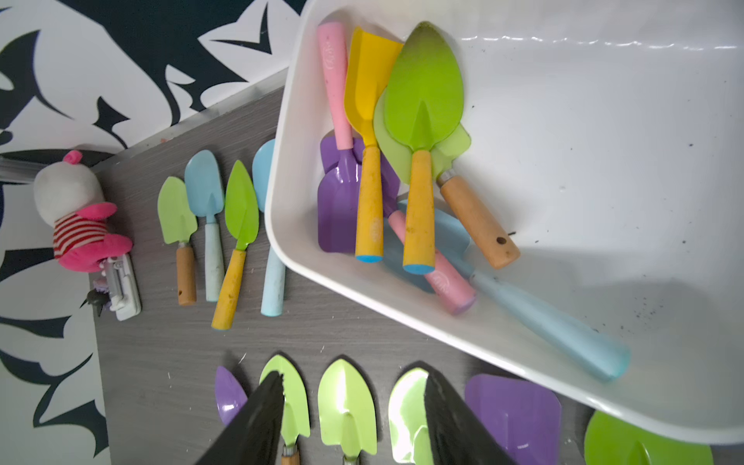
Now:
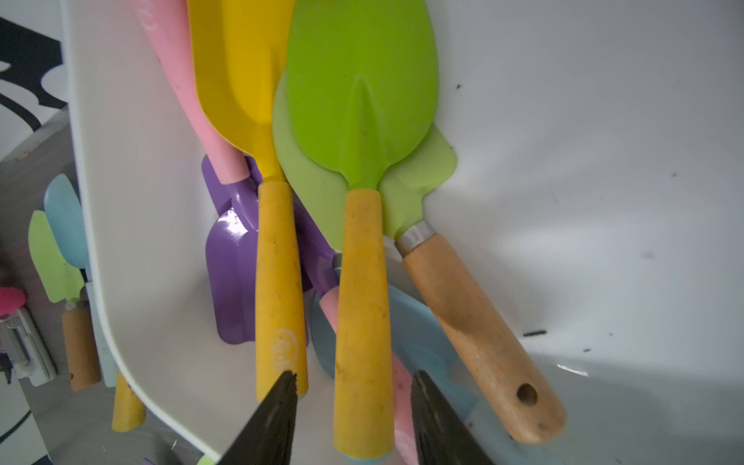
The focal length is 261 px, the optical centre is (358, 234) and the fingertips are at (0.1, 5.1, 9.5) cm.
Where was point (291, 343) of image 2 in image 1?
[379, 226]
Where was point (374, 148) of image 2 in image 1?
[428, 132]
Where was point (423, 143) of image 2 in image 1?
[453, 132]
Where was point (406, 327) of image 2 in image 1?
[440, 237]
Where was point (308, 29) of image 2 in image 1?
[403, 75]
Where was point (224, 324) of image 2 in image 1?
[322, 238]
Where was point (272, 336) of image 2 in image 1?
[370, 221]
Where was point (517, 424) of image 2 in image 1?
[496, 257]
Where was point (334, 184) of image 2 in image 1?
[404, 151]
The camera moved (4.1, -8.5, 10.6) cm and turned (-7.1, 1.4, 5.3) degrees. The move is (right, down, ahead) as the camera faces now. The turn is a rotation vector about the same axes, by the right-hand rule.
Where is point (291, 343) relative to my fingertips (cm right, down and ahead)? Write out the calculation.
Same point in image 1: (379, 226)
Lens distortion: small
With the camera's turn undone = (379, 226) rotated by (7.1, -1.4, -5.3) degrees = (370, 192)
Shift in y = 192 - 343 = -151 px
Pixels from centre = 192 - 234 = -42 px
Depth = (focal length * move down - pixels from centre * move ahead) / shift = (261 * (-8.5) - (-42) * 10.6) / (-151) = (-2218.5 - (-445.2)) / (-151) = -1773.3 / (-151) = 11.7 cm
Right of the camera ~ -3.0 cm
Down from the camera ~ 4.6 cm
Offset = (right, down, depth) - fingertips = (-3.0, 4.6, 11.7) - (0.1, 5.1, 9.5) = (-3.1, -0.5, 2.2) cm
Between the fingers? no
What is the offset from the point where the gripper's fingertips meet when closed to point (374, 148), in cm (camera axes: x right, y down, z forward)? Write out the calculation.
Same point in image 1: (428, 132)
Lens distortion: small, but non-square pixels can throw off triangulation
Depth by eye ~ 11.1 cm
Right of the camera ~ 0.7 cm
Down from the camera ~ -3.4 cm
Offset = (right, down, depth) - fingertips = (0.7, -3.4, 11.1) - (0.1, 5.1, 9.5) = (0.6, -8.5, 1.6) cm
Between the fingers? no
